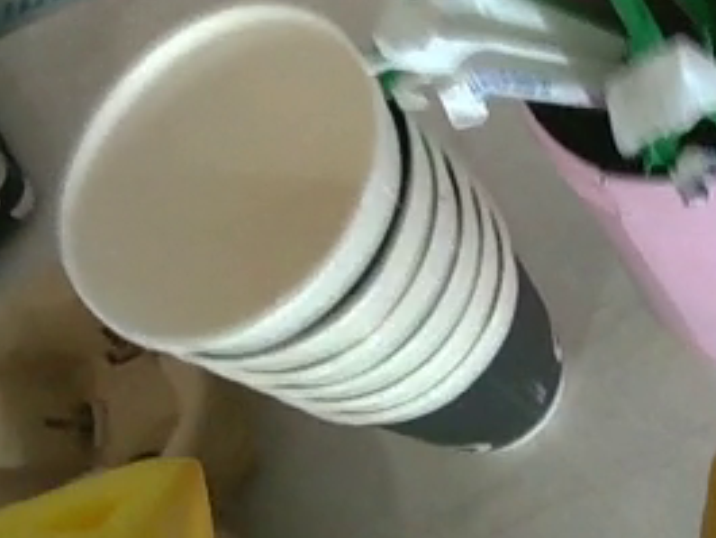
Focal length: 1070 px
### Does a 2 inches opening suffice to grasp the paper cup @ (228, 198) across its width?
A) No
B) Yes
A)

